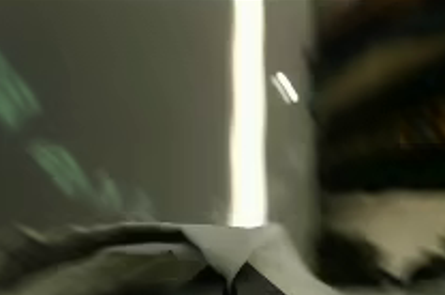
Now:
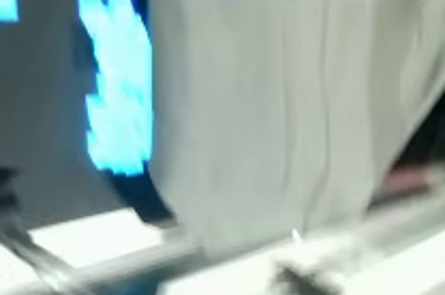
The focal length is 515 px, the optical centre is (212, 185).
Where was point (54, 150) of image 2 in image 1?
out of view
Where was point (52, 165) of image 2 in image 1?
out of view
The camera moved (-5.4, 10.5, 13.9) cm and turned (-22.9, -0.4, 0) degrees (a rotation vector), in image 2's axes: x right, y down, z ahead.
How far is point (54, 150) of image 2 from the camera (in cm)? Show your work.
Same point in image 1: out of view, so can't triangulate
Depth ≈ 23.7 cm
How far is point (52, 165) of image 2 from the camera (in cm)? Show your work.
Same point in image 1: out of view, so can't triangulate
Depth ≈ 23.7 cm
